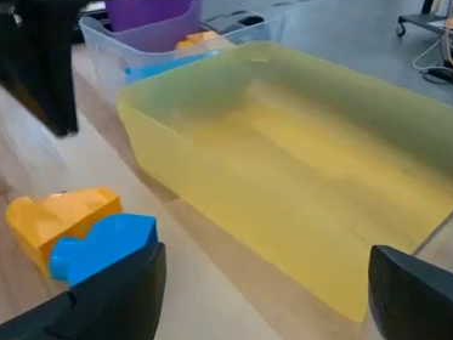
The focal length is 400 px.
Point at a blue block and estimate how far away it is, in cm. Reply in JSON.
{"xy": [123, 233], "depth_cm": 24.7}
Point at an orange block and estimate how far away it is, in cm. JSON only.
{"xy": [60, 216], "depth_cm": 25.5}
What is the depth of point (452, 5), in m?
2.996
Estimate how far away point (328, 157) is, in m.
0.368
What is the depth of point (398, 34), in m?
3.139
